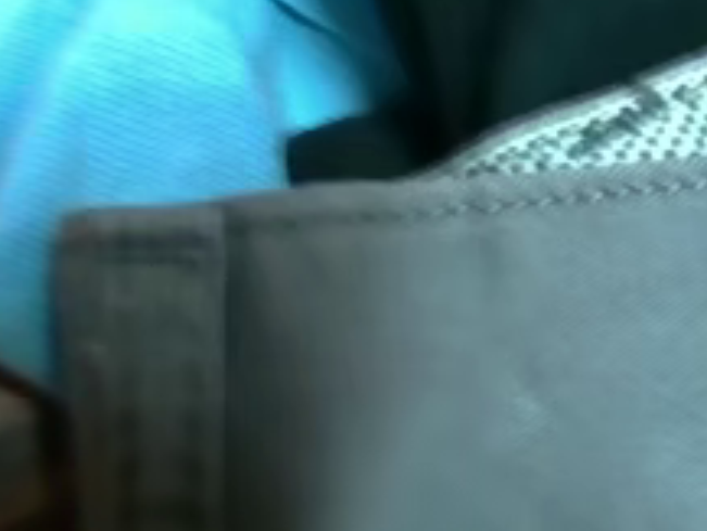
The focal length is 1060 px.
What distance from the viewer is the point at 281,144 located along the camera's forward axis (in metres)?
0.12

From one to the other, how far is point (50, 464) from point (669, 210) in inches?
2.63

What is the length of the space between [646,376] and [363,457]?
0.96 inches

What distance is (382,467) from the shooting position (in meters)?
0.08

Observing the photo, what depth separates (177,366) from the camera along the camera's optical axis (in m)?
0.08

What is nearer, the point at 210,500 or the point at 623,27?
the point at 210,500

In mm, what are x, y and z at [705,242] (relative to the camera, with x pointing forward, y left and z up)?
(87, -28, 2)

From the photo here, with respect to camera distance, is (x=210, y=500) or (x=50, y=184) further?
(x=50, y=184)

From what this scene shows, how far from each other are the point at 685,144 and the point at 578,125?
0.01 metres

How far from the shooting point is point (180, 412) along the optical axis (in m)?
0.08

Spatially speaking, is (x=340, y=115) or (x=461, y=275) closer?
(x=461, y=275)

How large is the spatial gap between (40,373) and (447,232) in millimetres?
49

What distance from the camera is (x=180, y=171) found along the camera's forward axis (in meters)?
0.11

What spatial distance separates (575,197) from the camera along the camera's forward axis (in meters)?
0.08

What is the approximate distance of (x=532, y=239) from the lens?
8.3 centimetres

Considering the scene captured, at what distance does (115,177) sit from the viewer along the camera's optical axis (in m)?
0.11

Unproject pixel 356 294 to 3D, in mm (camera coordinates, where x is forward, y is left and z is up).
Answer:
(79, 0, -2)

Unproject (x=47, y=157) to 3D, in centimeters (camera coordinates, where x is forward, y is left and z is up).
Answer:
(10.7, 3.1, 1.1)

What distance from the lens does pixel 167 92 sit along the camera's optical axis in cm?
11.2

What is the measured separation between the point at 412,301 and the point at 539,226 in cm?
1.2
